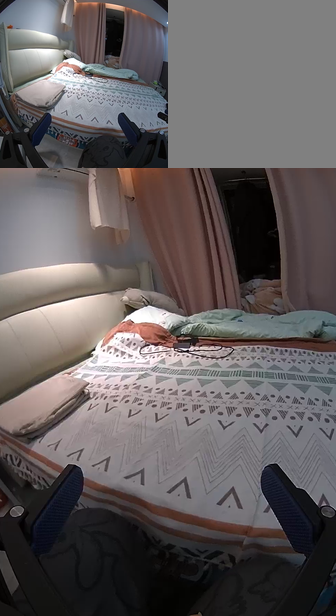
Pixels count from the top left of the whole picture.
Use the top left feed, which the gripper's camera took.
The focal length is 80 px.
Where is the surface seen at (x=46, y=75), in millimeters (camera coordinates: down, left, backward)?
(-133, 562, -1086)

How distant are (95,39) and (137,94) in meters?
1.518

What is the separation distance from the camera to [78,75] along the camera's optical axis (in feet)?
3.635

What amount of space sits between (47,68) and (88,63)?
1.110m

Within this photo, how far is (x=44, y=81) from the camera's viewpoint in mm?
699

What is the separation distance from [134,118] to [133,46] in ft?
5.829

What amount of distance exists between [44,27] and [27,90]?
3.716 feet

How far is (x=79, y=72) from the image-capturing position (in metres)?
1.238

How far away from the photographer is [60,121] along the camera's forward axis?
14.00 inches

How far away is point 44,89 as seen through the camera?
0.571m

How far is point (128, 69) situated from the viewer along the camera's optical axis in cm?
154.6

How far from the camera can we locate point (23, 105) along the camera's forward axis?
1.339 ft

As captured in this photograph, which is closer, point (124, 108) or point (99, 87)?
point (124, 108)

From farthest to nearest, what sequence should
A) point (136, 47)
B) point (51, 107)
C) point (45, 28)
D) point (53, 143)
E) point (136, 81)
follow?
point (136, 47) → point (136, 81) → point (45, 28) → point (53, 143) → point (51, 107)

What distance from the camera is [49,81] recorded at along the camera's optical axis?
716mm

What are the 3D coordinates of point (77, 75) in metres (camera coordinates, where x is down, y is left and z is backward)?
(-0.128, 0.089, -1.126)

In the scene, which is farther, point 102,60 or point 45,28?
point 102,60
